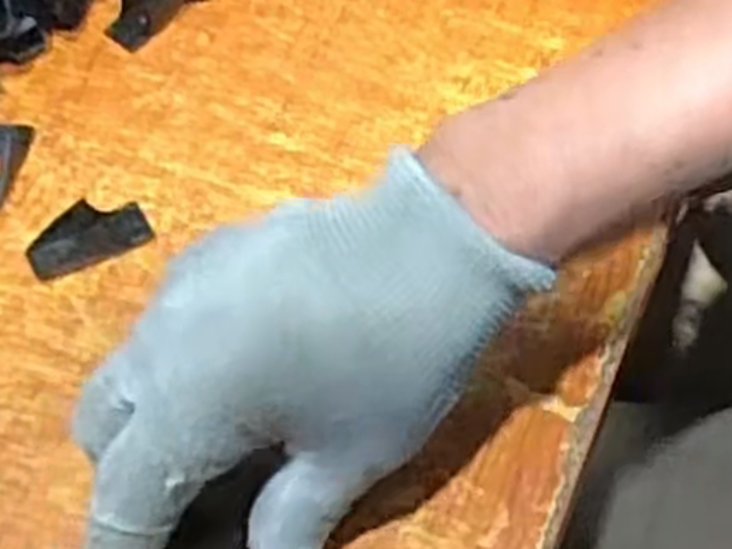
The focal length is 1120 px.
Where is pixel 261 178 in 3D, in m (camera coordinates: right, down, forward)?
(-0.038, -0.036, 0.429)

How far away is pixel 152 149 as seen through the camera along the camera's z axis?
0.440 metres

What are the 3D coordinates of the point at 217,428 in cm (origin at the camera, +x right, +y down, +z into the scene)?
(-3.6, 3.9, 28.9)

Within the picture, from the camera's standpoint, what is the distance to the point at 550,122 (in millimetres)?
300

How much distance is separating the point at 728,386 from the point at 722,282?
0.078 m

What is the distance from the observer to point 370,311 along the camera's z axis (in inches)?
11.29

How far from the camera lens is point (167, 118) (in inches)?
17.71

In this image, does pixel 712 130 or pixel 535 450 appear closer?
pixel 712 130

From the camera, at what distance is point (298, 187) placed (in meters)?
0.425

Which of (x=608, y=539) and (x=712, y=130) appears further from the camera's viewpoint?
(x=608, y=539)

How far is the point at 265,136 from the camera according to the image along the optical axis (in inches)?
17.39

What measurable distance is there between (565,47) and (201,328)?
0.769 ft

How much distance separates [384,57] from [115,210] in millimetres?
123

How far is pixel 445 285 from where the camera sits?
0.289 metres

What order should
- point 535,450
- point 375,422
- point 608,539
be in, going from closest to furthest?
point 375,422 → point 535,450 → point 608,539

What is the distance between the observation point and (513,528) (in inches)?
13.30

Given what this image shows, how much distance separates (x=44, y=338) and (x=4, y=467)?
0.047 meters

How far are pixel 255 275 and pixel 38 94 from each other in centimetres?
20.8

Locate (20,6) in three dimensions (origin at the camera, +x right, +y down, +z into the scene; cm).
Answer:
(-13.1, -10.3, 45.6)

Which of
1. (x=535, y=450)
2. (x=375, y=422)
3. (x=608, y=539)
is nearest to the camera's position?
(x=375, y=422)

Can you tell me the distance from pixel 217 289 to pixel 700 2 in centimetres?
16.0

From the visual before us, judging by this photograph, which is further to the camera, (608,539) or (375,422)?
(608,539)

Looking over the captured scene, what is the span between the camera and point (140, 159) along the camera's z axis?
0.437 m
